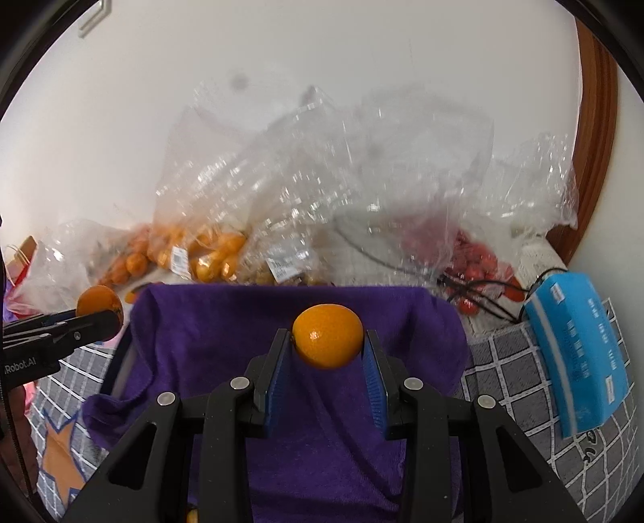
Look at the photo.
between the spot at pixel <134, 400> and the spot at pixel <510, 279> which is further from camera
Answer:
spot at pixel <510, 279>
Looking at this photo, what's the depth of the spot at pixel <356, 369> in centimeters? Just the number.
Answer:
20.1
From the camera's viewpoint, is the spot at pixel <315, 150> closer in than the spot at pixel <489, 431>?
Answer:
no
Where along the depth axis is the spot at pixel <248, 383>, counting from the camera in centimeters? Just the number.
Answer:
7.4
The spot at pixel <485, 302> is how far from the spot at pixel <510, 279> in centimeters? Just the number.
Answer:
5.5
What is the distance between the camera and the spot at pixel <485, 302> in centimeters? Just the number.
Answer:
22.0
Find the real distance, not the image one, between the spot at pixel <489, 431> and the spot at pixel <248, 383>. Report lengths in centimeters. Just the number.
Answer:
7.6
